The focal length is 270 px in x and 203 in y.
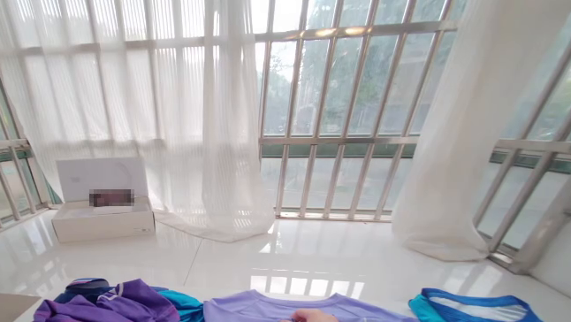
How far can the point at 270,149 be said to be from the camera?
113.9 cm

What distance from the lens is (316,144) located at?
1.159 metres

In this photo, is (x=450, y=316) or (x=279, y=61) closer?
(x=450, y=316)

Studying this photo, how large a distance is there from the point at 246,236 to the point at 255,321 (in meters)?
0.568

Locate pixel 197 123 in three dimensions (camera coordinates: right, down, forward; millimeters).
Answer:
(-312, -176, 1005)

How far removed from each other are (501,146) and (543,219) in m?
0.284

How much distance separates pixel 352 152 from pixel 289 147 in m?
0.237

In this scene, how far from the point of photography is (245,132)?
1.051 metres

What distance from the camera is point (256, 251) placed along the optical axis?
121.5cm

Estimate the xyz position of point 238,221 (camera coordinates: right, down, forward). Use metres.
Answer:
(-0.172, 0.304, 1.033)

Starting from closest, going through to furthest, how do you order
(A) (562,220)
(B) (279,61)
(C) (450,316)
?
(C) (450,316), (A) (562,220), (B) (279,61)

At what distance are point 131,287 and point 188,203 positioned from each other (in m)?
0.671

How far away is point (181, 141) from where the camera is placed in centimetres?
102.8

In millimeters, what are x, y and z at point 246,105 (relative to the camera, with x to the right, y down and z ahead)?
(-143, -245, 1038)

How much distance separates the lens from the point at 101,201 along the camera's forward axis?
37.97 inches

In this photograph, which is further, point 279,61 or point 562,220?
point 279,61

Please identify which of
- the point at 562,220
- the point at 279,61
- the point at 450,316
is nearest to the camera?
the point at 450,316

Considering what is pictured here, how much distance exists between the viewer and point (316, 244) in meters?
1.269

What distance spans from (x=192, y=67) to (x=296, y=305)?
985 mm

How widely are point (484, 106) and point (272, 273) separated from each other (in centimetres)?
108.8

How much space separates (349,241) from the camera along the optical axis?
1.268m

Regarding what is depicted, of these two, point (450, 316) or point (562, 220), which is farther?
point (562, 220)

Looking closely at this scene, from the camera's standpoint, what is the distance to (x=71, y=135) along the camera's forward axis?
1011 mm
